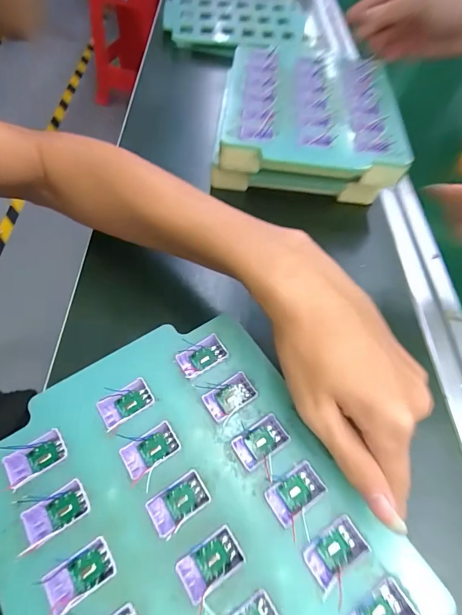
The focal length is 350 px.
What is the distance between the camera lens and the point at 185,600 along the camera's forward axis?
165mm

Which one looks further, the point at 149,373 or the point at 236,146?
the point at 236,146

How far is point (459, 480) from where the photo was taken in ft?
0.797

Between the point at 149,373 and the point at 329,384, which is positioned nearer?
the point at 329,384

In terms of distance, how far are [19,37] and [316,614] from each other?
263.9cm

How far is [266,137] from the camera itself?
0.324 m

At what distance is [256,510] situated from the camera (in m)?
0.185

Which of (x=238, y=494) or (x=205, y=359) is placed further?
(x=205, y=359)

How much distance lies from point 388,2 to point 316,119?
0.192m

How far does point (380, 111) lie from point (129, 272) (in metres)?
0.305

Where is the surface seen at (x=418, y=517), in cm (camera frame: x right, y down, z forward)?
(13.2, 14.8, 24.5)

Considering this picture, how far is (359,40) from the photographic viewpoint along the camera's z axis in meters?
0.438

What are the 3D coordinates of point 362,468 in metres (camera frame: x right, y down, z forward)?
(0.066, 0.080, 0.172)

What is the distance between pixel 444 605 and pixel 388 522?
4.8 centimetres

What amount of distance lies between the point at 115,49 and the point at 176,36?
1.470 meters

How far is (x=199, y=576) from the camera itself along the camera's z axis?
176 mm

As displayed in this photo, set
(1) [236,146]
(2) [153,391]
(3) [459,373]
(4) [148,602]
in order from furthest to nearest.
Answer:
(1) [236,146], (3) [459,373], (2) [153,391], (4) [148,602]

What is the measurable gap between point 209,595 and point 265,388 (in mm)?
106

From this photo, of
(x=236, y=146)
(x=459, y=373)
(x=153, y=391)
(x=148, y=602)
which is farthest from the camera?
(x=236, y=146)

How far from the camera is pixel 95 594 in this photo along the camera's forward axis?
6.53 inches

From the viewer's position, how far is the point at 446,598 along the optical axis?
16.9 cm

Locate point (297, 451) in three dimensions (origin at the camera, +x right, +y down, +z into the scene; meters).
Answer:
(0.038, 0.084, 0.201)

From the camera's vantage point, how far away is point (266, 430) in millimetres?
213
